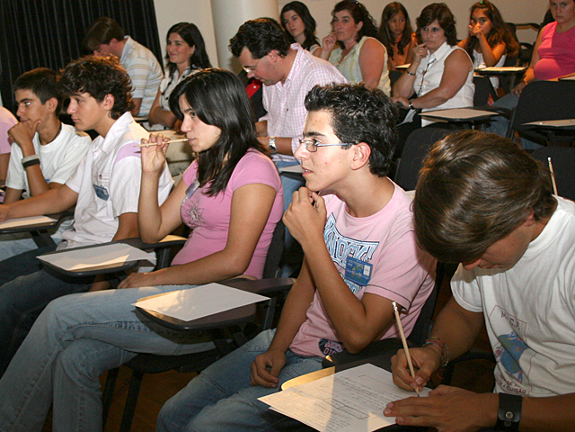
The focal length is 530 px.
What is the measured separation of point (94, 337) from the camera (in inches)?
60.2

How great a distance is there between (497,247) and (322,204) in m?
0.50

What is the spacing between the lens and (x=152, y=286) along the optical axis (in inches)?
65.1

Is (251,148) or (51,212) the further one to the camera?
(51,212)

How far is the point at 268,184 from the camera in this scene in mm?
1711

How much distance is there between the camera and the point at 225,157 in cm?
184

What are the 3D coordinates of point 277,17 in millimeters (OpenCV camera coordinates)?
(-94, -1802, 4781)

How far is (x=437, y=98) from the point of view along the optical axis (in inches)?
138

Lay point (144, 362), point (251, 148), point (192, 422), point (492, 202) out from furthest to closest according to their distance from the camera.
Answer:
1. point (251, 148)
2. point (144, 362)
3. point (192, 422)
4. point (492, 202)

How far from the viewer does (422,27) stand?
11.7ft

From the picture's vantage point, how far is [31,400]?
1.55 m

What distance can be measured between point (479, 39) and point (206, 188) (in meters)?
4.08

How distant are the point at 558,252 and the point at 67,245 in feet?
6.24

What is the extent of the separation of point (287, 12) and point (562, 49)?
6.95 feet

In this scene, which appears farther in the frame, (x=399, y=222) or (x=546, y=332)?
(x=399, y=222)

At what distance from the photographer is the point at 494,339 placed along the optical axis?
3.74 ft

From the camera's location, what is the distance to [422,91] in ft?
12.4

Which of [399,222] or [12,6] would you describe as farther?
[12,6]

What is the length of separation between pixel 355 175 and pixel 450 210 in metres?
0.45

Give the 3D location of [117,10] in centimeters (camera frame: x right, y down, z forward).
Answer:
(-190, -229, 587)

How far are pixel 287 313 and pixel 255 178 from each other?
0.48 meters

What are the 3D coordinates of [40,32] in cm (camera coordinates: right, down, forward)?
(-257, -191, 549)

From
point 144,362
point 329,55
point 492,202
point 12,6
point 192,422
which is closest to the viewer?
point 492,202
